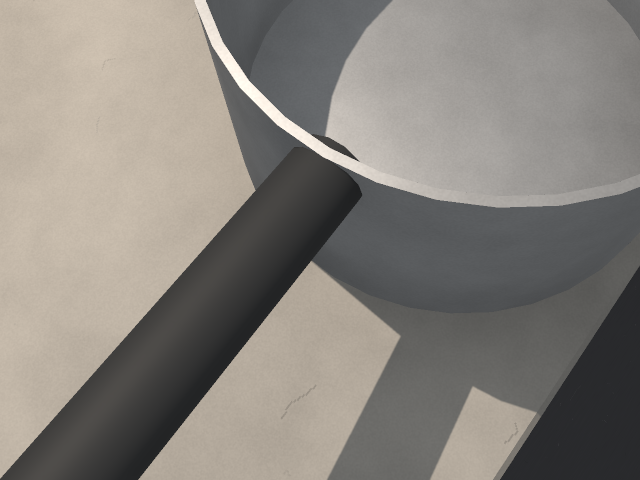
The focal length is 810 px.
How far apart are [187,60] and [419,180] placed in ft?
0.349

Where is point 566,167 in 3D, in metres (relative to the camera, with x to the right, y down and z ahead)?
(0.090, -0.027, 0.296)

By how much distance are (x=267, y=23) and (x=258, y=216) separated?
15.3 centimetres

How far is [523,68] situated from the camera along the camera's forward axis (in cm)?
31.2

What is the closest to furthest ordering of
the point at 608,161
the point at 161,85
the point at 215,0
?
the point at 215,0 < the point at 608,161 < the point at 161,85

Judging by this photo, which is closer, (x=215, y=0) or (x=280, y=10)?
(x=215, y=0)

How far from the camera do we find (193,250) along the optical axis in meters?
0.292

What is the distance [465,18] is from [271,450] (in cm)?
18.3

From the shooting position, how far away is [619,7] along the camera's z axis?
319mm

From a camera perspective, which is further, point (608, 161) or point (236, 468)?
point (608, 161)

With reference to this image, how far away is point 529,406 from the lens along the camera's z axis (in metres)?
0.268

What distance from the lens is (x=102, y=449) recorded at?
6.25 inches

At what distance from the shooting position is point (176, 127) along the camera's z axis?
1.023 feet

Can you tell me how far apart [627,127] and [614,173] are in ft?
0.067

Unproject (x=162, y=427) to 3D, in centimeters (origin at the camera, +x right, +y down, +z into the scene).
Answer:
(-3.3, 3.9, 16.7)

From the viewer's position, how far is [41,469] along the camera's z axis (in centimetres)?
15.5

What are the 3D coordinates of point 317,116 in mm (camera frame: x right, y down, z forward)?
(-1, -47, 307)

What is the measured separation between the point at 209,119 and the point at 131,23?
5.7cm

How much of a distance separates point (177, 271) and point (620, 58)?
18.8 centimetres

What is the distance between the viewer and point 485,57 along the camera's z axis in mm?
315

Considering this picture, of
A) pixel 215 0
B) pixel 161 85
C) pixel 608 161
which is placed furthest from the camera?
pixel 161 85

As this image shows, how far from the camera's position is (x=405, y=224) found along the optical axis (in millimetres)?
213
